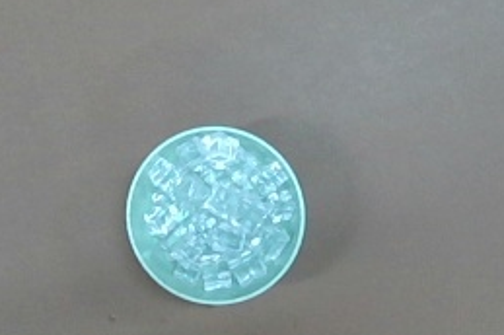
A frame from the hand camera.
width of the green bowl	13.5 centimeters
the green bowl z distance from camera	58.3 centimeters
